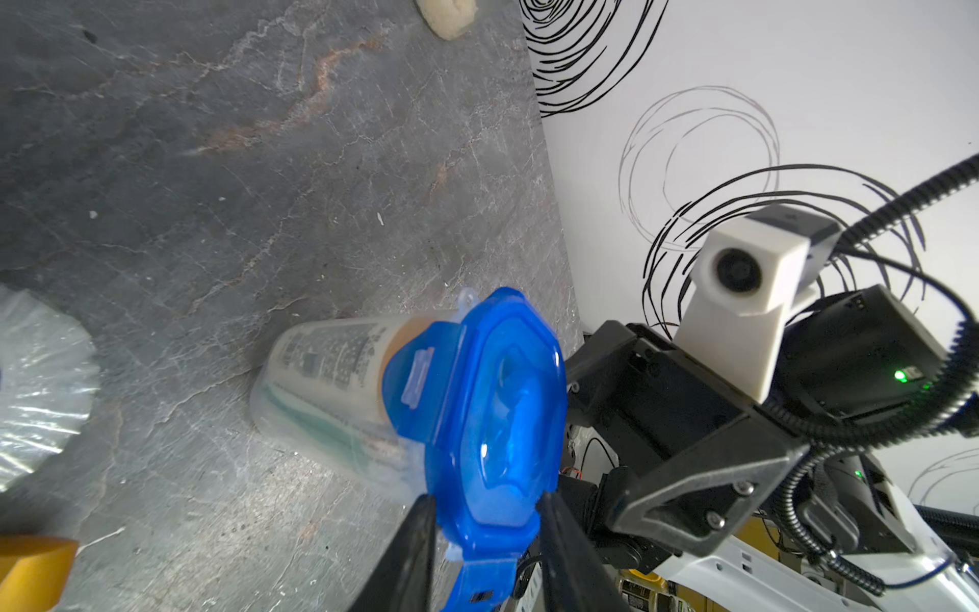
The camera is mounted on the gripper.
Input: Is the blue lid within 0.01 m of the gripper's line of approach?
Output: no
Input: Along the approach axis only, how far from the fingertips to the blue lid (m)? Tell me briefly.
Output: 0.017 m.
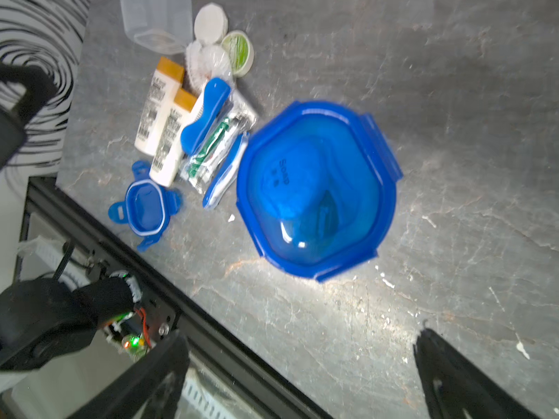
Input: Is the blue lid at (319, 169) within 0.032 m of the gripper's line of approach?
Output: no
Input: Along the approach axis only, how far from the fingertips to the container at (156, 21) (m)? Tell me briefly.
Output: 0.263 m.
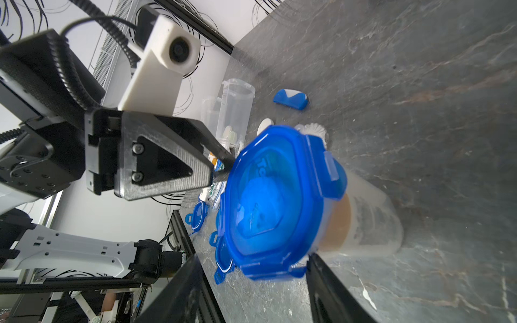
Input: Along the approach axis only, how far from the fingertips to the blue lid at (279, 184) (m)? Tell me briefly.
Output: 0.024 m.
